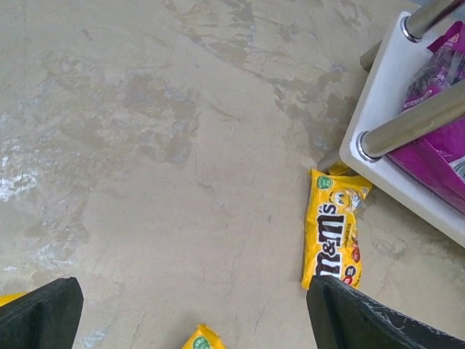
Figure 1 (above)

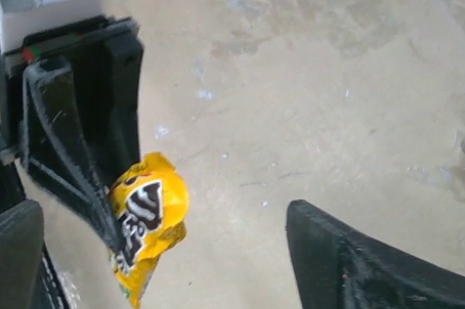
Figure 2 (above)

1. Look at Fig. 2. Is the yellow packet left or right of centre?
left
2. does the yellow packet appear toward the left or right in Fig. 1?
right
